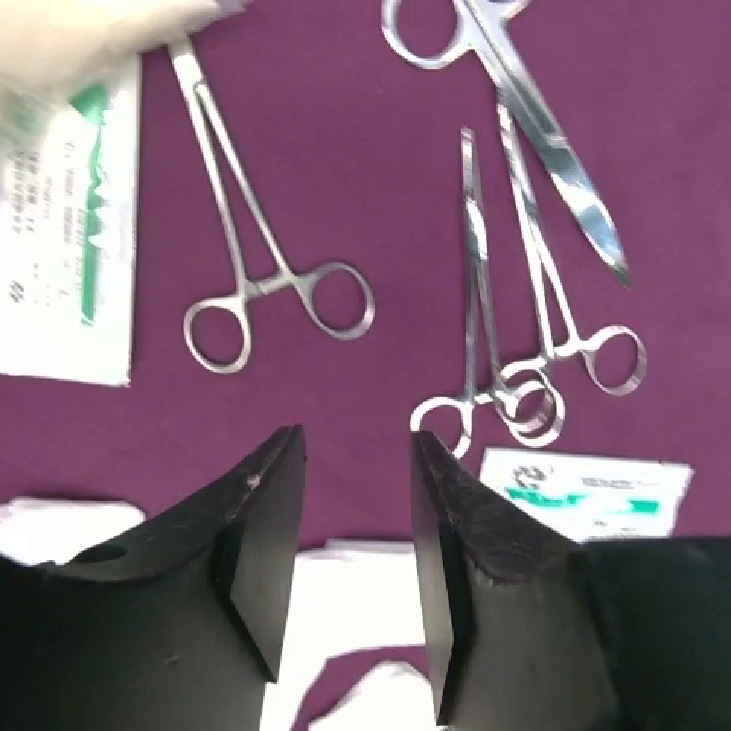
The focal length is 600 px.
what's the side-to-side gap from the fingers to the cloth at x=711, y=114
124 mm to the right
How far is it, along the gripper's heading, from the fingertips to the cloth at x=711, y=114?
120 mm
